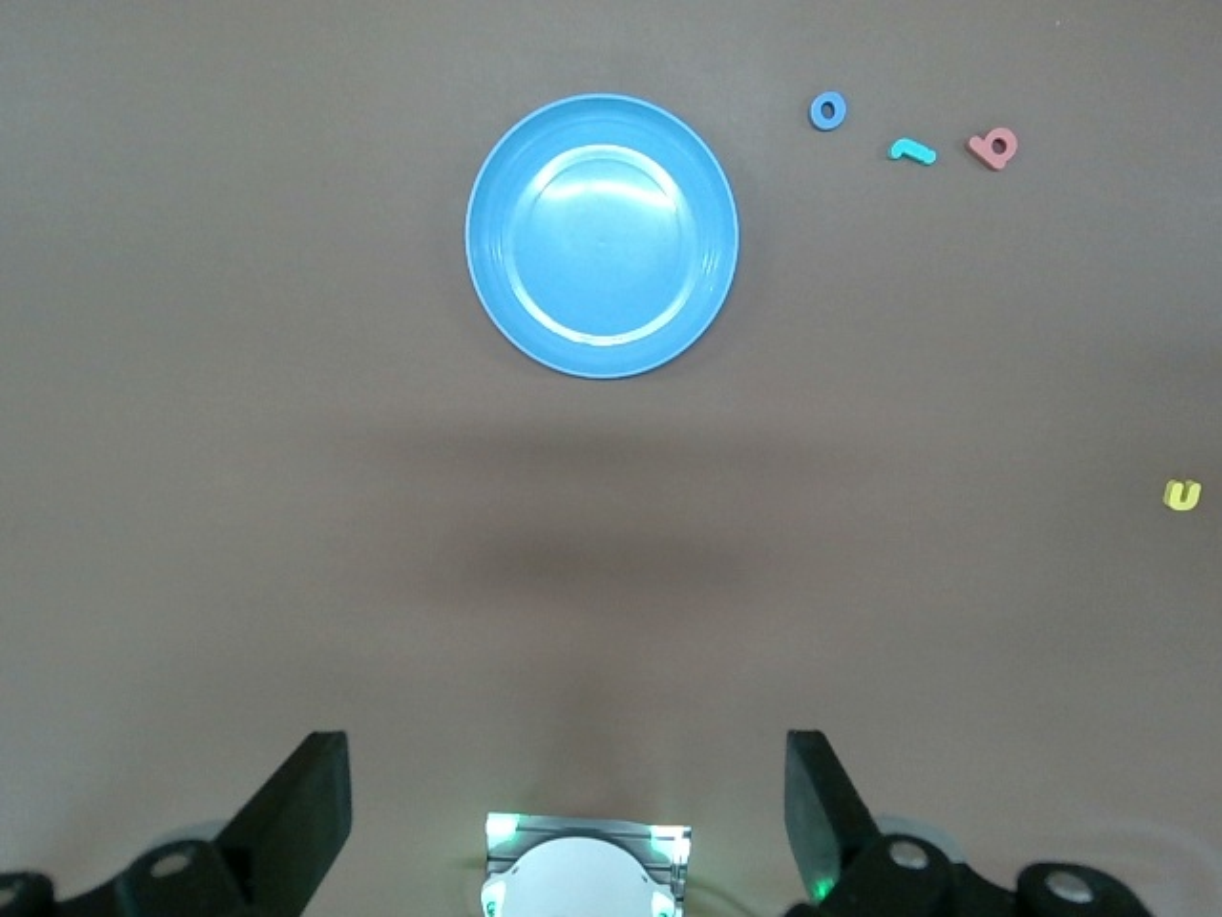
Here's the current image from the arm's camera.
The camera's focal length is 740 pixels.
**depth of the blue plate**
~547 millimeters

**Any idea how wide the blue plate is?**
~197 millimeters

